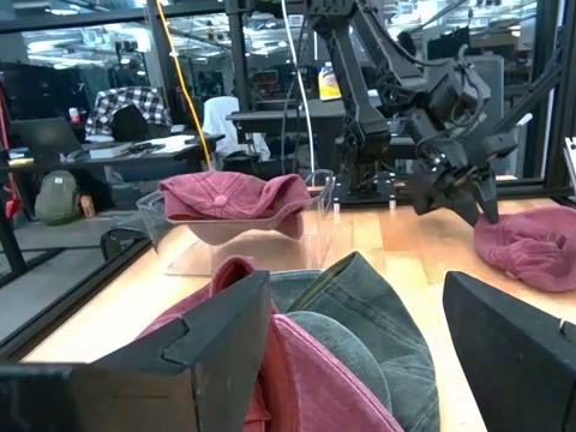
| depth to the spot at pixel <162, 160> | 217.8 cm |
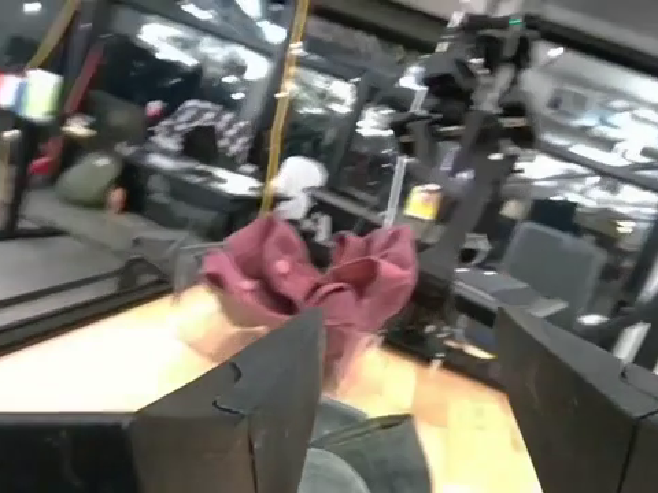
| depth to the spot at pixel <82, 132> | 252.3 cm |
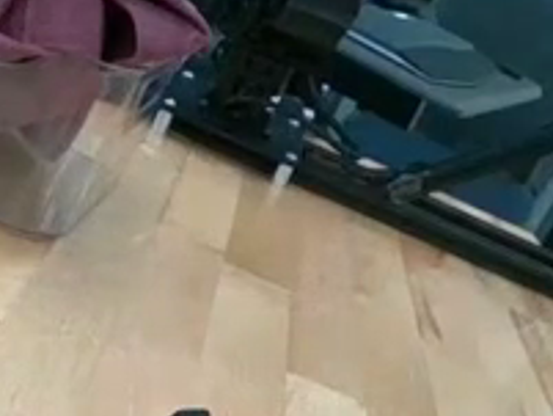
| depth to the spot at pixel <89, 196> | 55.4 cm |
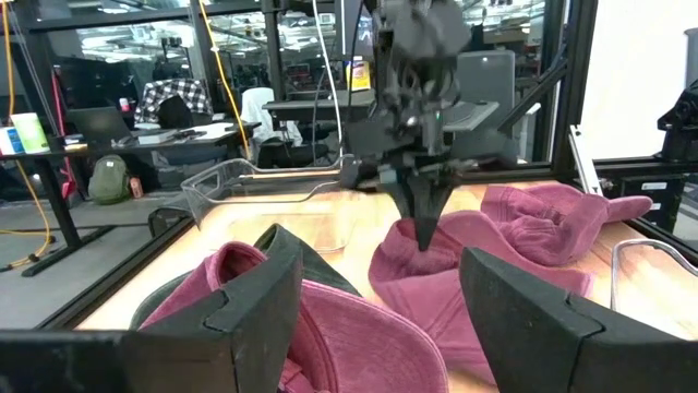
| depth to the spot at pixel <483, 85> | 233.4 cm |
